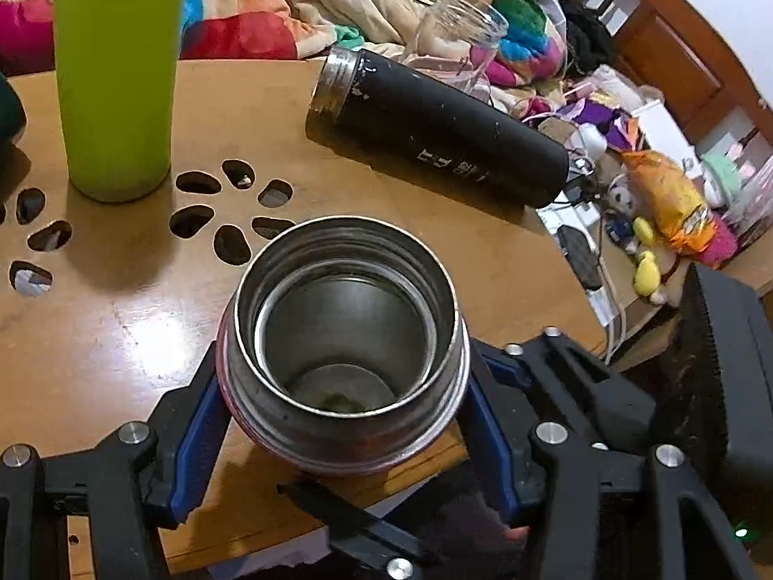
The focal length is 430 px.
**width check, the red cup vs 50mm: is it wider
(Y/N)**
Y

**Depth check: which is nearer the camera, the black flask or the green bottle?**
green bottle

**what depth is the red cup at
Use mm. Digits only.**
129

